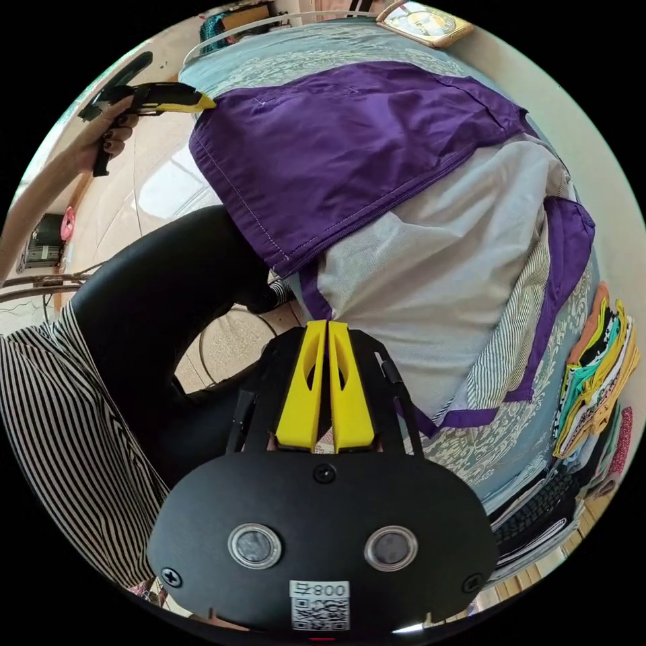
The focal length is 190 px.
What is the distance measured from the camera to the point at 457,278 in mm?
145

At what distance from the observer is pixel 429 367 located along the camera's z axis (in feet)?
0.514

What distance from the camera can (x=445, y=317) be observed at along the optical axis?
15.2 cm

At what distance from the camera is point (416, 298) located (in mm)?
149

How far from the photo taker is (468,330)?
0.497 feet

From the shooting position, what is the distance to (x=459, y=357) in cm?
15.4
